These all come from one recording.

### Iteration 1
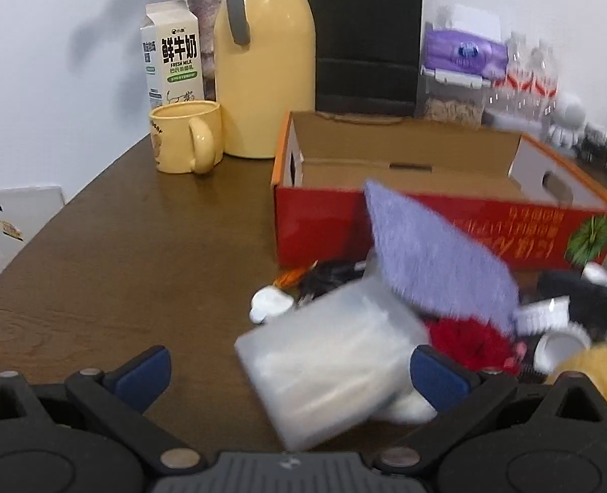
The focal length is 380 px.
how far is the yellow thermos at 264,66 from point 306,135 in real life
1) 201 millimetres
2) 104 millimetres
2) 104 millimetres

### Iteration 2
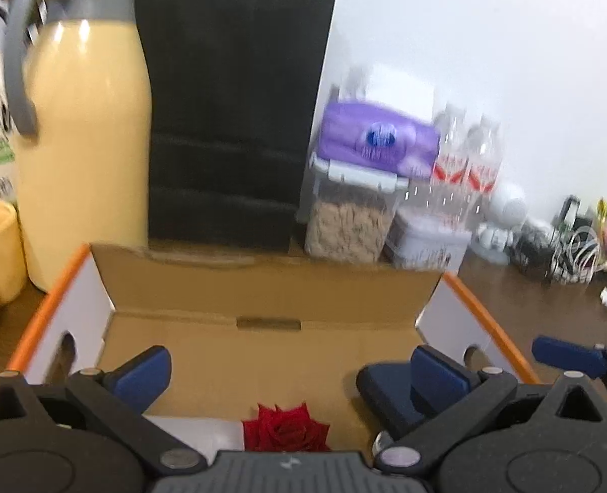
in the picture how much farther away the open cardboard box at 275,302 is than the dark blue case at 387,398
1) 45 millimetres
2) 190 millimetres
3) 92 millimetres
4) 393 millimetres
3) 92 millimetres
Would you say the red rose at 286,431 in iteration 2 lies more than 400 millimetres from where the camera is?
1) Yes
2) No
2) No
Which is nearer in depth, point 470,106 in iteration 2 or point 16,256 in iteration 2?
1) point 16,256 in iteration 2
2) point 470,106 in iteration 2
1) point 16,256 in iteration 2
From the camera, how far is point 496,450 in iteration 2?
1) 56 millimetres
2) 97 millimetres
1) 56 millimetres
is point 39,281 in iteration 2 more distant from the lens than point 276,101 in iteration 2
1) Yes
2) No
2) No
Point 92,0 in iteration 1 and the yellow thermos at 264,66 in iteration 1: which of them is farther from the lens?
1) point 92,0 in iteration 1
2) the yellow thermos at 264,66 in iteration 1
1) point 92,0 in iteration 1
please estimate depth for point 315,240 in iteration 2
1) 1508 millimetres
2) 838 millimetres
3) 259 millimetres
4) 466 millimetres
4) 466 millimetres
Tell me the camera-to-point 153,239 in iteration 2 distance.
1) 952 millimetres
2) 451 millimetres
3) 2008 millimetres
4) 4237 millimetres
2) 451 millimetres
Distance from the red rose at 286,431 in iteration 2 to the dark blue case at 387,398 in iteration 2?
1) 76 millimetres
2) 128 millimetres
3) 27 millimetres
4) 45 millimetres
1) 76 millimetres
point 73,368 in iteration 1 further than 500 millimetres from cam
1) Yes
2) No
2) No
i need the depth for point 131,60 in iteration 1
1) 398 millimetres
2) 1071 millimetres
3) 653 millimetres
3) 653 millimetres
